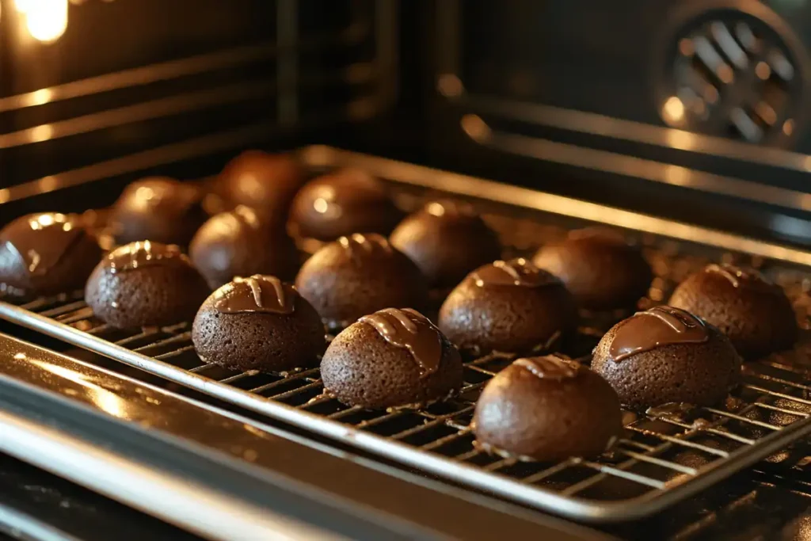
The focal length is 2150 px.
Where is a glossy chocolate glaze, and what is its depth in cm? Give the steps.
Location: (656, 332)
Opposite edges: (611, 341), (702, 321)
Span in pixels = √((702 − 611)² + (341 − 321)²) = 93 px
Physical span ≈ 3.5 cm
Depth = focal length × physical span ÷ span in pixels = 2150 × 3.5 ÷ 93 = 80.9 cm
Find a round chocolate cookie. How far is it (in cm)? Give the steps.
Location: (668, 360)
Opposite edges: (595, 352), (739, 366)
Span in pixels = √((739 − 595)² + (366 − 352)²) = 145 px
Physical span ≈ 5.5 cm
Depth = focal length × physical span ÷ span in pixels = 2150 × 5.5 ÷ 145 = 81.6 cm
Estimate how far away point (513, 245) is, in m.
1.021
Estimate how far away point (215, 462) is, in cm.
73.1
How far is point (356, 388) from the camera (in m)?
0.803
